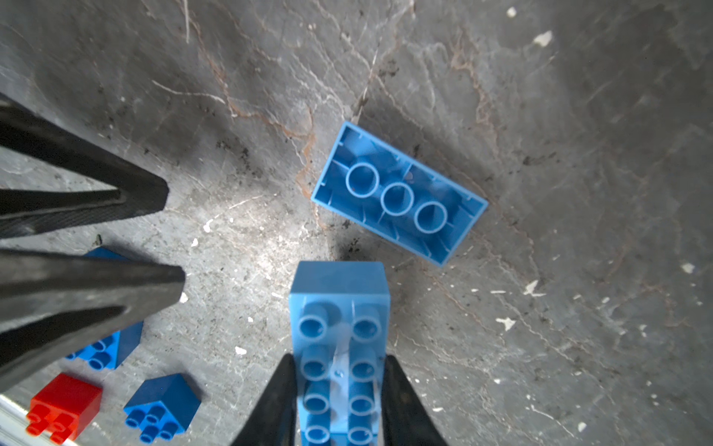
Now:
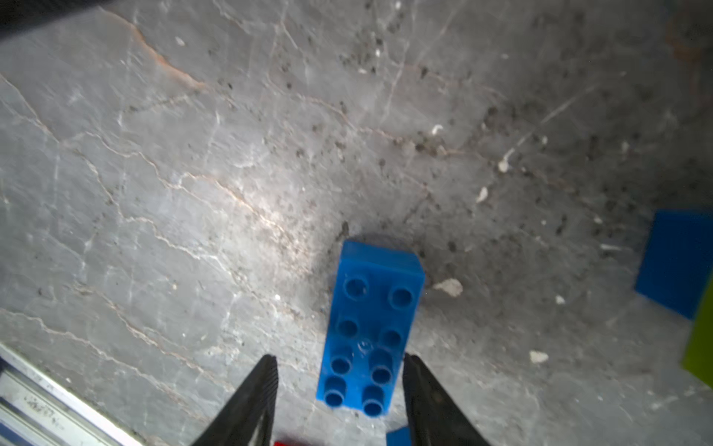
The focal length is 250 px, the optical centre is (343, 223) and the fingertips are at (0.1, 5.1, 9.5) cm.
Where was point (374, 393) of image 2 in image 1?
[98, 355]
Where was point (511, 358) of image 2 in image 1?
[223, 347]
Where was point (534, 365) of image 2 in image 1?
[238, 355]
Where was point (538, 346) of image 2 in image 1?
[239, 345]
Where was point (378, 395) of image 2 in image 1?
[101, 357]
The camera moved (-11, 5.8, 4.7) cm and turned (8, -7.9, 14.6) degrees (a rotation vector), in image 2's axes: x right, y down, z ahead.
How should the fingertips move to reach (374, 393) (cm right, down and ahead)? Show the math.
In image 1: (98, 355)
Lens distortion: small
Without the rotation = (98, 355) rotated by (-8, 7.9, -14.6) degrees = (181, 440)
Shift in x = 181 - 374 = -193 px
Pixels from centre = 181 - 343 = -162 px
Depth = (focal length · move right - pixels from centre · move ahead) / shift = (250 · (-11) - (-162) · 4.7) / (-193) = (-2750 - (-761.4)) / (-193) = -1988.6 / (-193) = 10.3 cm
Right of the camera ≈ 1.3 cm
Down from the camera ≈ 6.5 cm
From the fingertips = (right, down, depth) - fingertips = (1.3, 6.5, 10.3) - (0.1, 5.1, 9.5) = (1.2, 1.4, 0.8) cm
Would closing now pinch that exact spot? maybe
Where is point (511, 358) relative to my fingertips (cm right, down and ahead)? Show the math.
In image 1: (223, 347)
Lens distortion: small
Without the rotation = (223, 347) rotated by (-8, 7.9, -14.6) degrees = (294, 410)
Shift in x = 294 - 511 = -217 px
Pixels from centre = 294 - 343 = -49 px
Depth = (focal length · move right - pixels from centre · move ahead) / shift = (250 · (-11) - (-49) · 4.7) / (-217) = (-2750 - (-230.3)) / (-217) = -2519.7 / (-217) = 11.6 cm
Right of the camera ≈ 7.9 cm
Down from the camera ≈ 5.8 cm
From the fingertips = (right, down, depth) - fingertips = (7.9, 5.8, 11.6) - (0.1, 5.1, 9.5) = (7.8, 0.7, 2.1) cm
Would closing now pinch that exact spot? no
